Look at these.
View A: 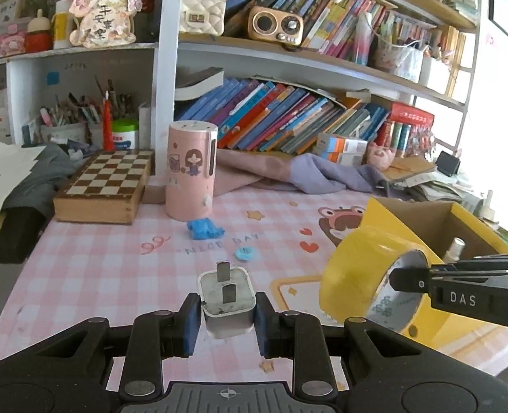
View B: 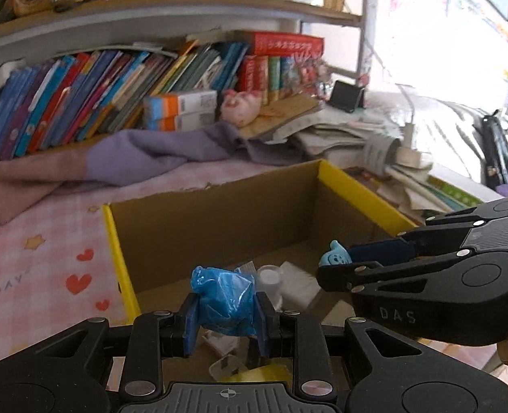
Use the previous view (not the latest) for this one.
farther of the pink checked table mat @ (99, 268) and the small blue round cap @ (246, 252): The small blue round cap.
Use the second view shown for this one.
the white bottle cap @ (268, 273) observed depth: 181 millimeters.
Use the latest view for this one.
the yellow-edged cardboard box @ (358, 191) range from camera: 296 millimeters.
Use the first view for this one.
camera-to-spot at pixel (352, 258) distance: 192 millimeters.
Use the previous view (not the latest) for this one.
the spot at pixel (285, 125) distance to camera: 801 millimeters.
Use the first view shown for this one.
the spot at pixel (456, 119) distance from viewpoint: 893 millimeters.
